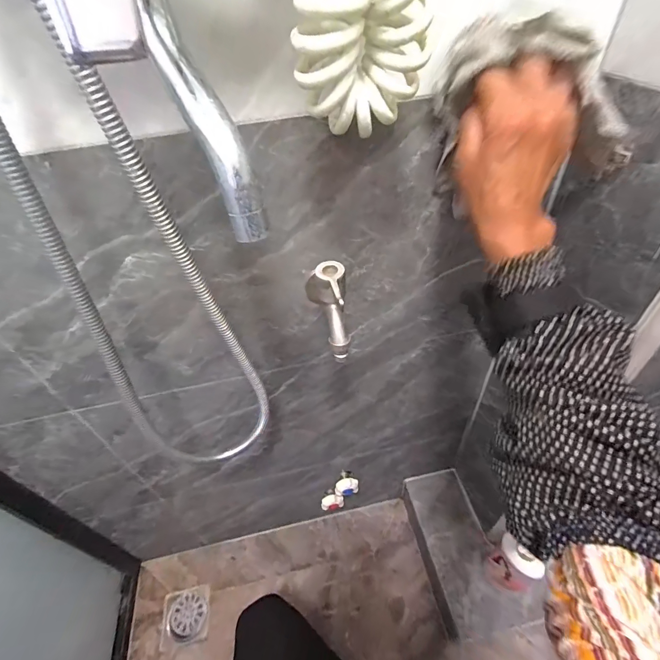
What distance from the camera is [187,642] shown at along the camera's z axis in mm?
765

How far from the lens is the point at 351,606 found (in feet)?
2.48

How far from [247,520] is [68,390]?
1.729ft

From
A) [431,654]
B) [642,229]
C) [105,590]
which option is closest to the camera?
[642,229]

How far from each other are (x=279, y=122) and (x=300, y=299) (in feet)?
0.61

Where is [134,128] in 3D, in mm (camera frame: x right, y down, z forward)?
(-142, -147, 270)

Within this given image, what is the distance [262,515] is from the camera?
2.700ft

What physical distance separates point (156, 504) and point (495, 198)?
2.458 feet

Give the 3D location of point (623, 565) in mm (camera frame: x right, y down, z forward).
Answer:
(172, 138, 218)

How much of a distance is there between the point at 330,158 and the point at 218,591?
0.91 metres

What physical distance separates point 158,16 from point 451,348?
47.8 cm

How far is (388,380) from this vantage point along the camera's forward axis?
0.57 m

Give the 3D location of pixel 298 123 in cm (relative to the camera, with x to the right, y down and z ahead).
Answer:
(-2.6, -17.1, 30.7)

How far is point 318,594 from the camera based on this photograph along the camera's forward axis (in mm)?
798

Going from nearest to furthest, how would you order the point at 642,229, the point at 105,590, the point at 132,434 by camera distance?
the point at 642,229 < the point at 132,434 < the point at 105,590

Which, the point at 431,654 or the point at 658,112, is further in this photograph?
the point at 431,654

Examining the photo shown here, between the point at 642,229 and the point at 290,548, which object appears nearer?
the point at 642,229

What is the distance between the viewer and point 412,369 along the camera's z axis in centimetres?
56.4

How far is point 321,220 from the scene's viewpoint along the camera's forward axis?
0.37 metres

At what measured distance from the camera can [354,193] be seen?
352 mm

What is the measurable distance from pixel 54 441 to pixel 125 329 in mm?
244

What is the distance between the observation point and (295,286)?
0.42 m

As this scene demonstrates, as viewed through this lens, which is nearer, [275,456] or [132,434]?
[132,434]
